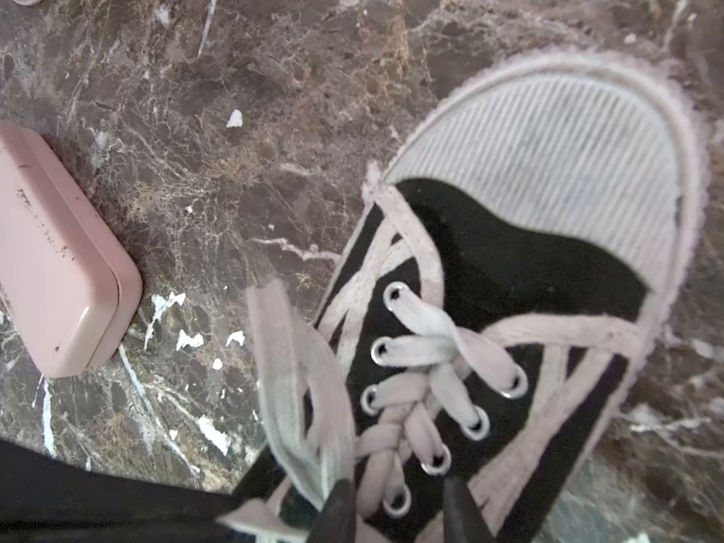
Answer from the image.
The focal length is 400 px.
1. how far is the shoe near [467, 362] off the gripper centerline, left or right?
Right 1.9 centimeters.
2. Gripper needs to go left or right to reach the pink case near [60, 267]?
A) left
B) right
A)
3. Along the gripper's own up/down axis, how far is the shoe near [467, 362] from the gripper's pointing line?
A) up 2.2 centimeters
B) down 2.2 centimeters
A)
4. Measured only along the gripper's pointing direction, how far away from the fingertips is the shoe near [467, 362]?
A) 2.2 centimeters
B) 1.1 centimeters
C) 0.6 centimeters
D) 0.3 centimeters
A)
5. how far till the fingertips are even with the pink case
A) 48.8 centimeters
B) 25.1 centimeters
C) 94.9 centimeters
D) 12.9 centimeters
D)
